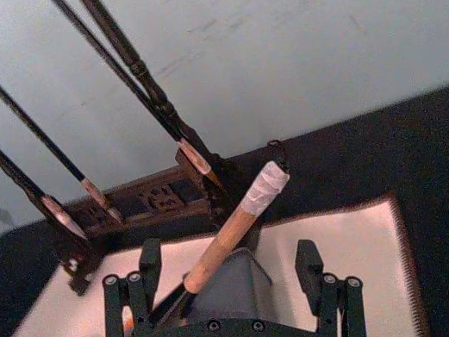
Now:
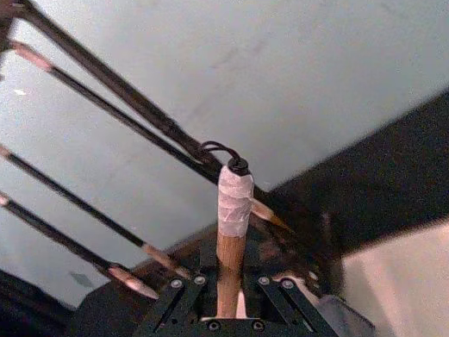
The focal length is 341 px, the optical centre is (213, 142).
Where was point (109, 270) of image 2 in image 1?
[42, 199]
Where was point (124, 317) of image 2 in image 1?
[41, 256]
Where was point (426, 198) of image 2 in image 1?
[342, 189]
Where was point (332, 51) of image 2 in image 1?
[299, 46]
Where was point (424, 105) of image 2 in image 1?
[362, 115]
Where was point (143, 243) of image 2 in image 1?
[84, 178]
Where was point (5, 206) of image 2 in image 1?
out of view
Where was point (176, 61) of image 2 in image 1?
[155, 16]
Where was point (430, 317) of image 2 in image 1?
hidden
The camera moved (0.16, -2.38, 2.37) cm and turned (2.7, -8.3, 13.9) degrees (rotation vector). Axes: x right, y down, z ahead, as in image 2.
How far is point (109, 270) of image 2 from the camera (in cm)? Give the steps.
Same point in image 1: (42, 199)
Lens distortion: small
Without the rotation = (42, 199) rotated by (-2.7, 8.3, -13.9) degrees = (117, 244)
Parallax in y = 244 - 270 = -26 px
Pixels from centre = 244 - 142 = 102 px
Depth = (focal length × move down - pixels from centre × move ahead) / parallax = (341 × (-2.38) - 102 × 2.37) / (-26) = (-811.58 - 241.74) / (-26) = -1053.32 / (-26) = 40.5 cm
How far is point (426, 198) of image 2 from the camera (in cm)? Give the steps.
Same point in image 1: (342, 189)
Lens distortion: small
Without the rotation = (342, 189) rotated by (-2.7, 8.3, -13.9) degrees = (413, 168)
Parallax in y = 168 - 198 = -30 px
Pixels from centre = 168 - 142 = 26 px
Depth = (focal length × move down - pixels from centre × move ahead) / parallax = (341 × (-2.38) - 26 × 2.37) / (-30) = (-811.58 - 61.62) / (-30) = -873.2 / (-30) = 29.1 cm
